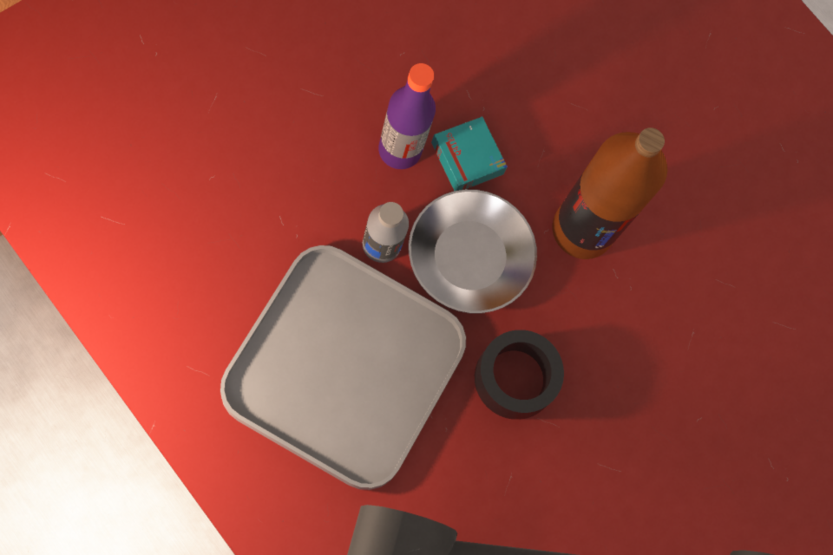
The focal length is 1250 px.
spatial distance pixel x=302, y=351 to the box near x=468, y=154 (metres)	0.35
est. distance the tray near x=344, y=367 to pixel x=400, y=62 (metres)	0.45
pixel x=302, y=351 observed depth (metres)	1.62
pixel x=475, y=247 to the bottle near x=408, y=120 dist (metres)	0.22
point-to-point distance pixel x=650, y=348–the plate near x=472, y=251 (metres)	0.27
